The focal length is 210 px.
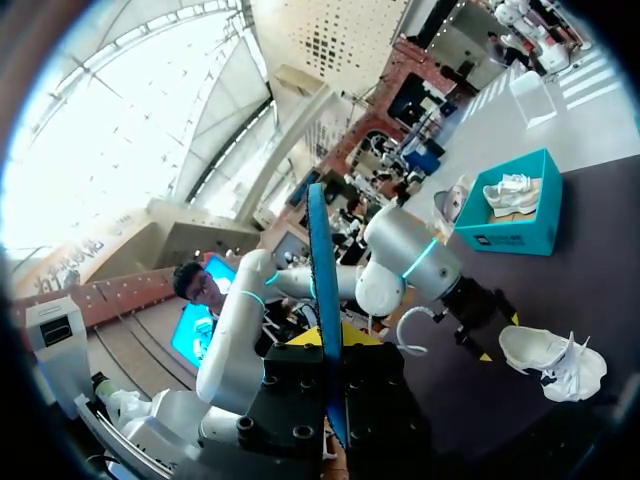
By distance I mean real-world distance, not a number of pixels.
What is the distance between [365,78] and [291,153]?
394.3cm

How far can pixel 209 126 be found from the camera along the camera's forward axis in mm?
4856

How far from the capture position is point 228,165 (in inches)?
250.12

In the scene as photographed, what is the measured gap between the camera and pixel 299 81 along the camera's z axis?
17.995 ft

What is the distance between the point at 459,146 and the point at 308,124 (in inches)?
197.58

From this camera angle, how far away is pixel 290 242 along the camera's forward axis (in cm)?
742.5

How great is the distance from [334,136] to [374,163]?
76.72 inches

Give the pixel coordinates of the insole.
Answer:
(325, 281)

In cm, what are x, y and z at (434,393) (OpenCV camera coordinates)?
(28.4, 42.2, 44.2)

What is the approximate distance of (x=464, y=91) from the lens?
13.714 feet

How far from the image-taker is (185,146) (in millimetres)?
4501

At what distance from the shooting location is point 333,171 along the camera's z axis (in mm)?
6887

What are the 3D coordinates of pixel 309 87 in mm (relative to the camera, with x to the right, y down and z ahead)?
(-854, -5314, 5577)

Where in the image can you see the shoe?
(555,361)

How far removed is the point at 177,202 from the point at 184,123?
8.011 ft

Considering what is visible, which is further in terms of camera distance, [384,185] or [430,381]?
[384,185]

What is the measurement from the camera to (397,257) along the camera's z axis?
1.146 ft

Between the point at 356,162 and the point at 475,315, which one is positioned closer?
the point at 475,315

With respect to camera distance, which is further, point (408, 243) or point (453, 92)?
point (453, 92)
